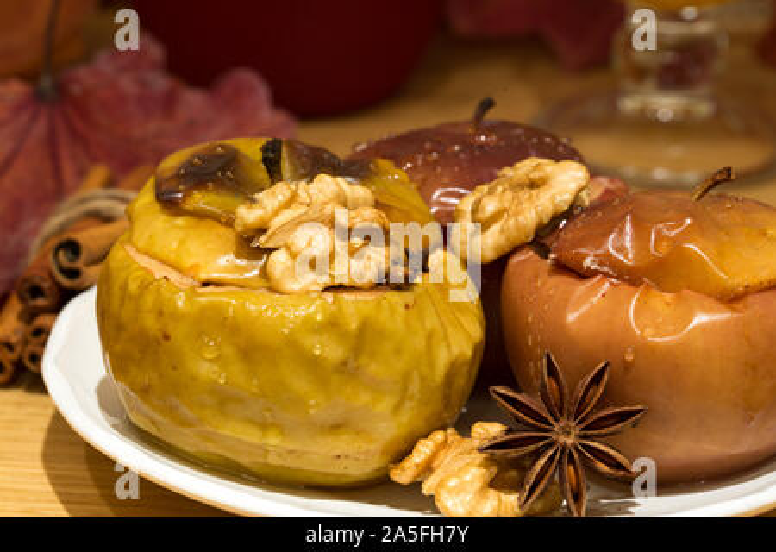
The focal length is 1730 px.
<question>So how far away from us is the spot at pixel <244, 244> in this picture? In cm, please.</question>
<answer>It's roughly 31.7 cm from the lens.</answer>
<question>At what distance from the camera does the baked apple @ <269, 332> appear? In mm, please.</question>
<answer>Estimated at 304 mm.</answer>
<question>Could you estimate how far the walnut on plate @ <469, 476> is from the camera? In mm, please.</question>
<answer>The camera is 308 mm from the walnut on plate @ <469, 476>.</answer>
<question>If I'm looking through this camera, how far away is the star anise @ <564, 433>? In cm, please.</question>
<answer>It's 31.5 cm away.</answer>
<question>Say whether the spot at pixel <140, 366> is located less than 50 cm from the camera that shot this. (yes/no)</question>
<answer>yes</answer>
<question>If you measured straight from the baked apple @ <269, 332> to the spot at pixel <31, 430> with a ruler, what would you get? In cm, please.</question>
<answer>Looks like 8.8 cm.</answer>
